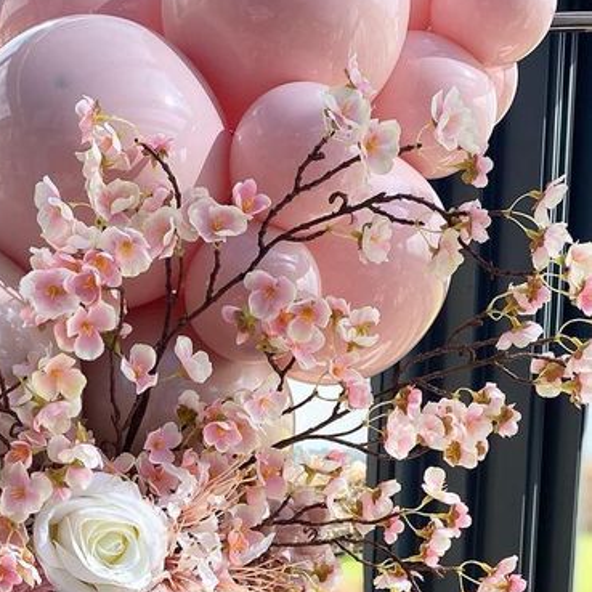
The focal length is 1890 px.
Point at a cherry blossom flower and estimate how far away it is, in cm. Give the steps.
Position in the image: (454, 122)
Opposite edges: (440, 92), (470, 153)
Size in the image = √((470 - 440)² + (153 - 92)²) = 68 px
Real size ≈ 5.6 cm
Depth = focal length × real size / size in the image = 1890 × 5.6 / 68 = 155.6 cm
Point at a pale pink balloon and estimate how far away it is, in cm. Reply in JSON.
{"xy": [50, 130], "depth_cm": 162.8}
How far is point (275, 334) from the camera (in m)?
1.562
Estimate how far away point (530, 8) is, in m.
1.837
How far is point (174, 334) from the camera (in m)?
1.600
